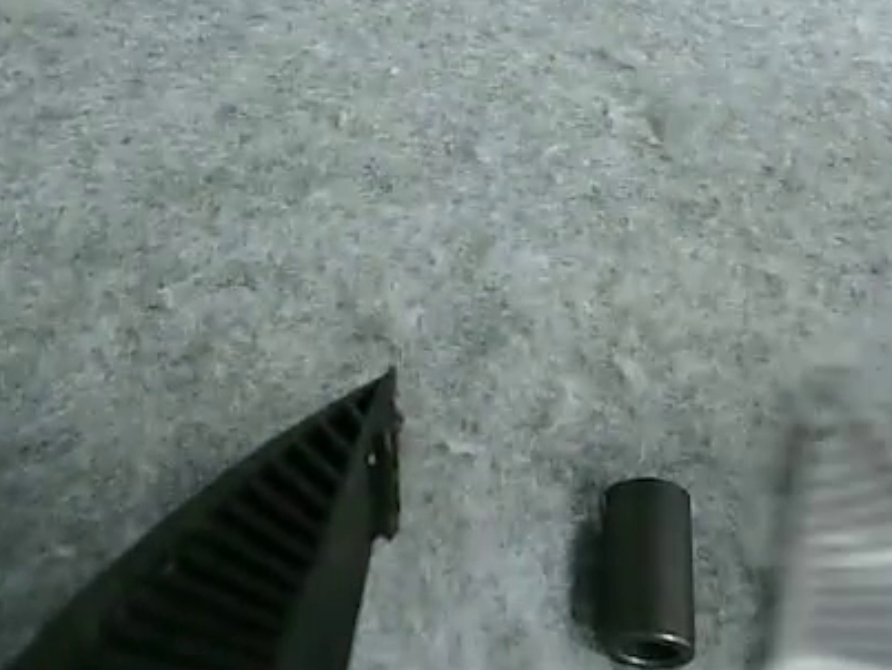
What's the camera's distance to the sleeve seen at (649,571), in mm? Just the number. 190
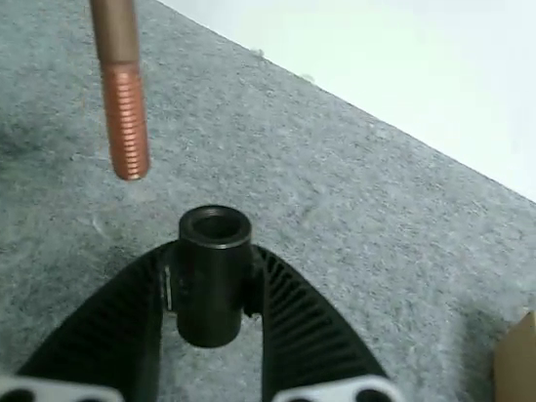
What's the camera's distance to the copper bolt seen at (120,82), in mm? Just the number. 98
